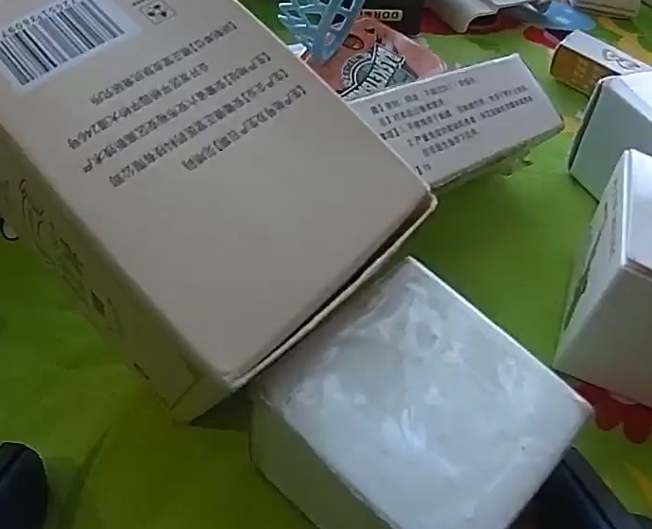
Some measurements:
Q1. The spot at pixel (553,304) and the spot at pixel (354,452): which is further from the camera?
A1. spot at pixel (553,304)

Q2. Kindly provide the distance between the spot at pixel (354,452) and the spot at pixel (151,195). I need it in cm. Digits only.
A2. 4.7

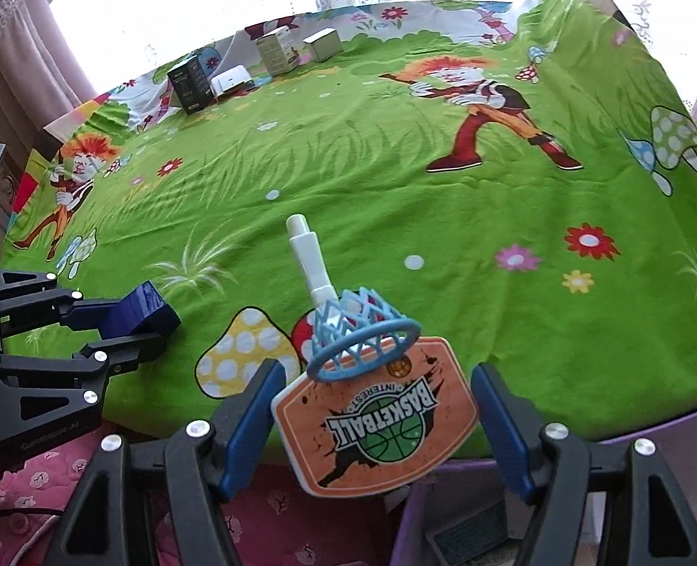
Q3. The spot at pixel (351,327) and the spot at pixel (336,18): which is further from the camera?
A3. spot at pixel (336,18)

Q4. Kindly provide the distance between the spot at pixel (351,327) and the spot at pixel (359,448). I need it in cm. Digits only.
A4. 3.9

